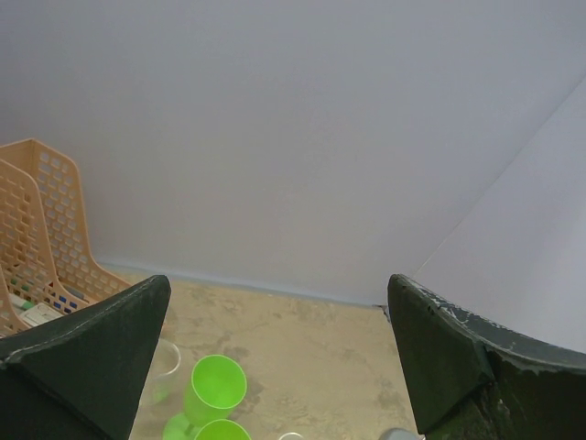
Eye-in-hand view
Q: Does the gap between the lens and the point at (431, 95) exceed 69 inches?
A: No
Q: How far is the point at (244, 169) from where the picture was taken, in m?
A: About 0.754 meters
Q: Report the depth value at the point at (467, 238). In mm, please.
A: About 1012 millimeters
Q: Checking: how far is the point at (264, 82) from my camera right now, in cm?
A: About 65.5 centimeters
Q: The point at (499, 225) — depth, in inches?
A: About 36.9 inches
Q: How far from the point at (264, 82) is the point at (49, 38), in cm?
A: About 33.7 centimeters
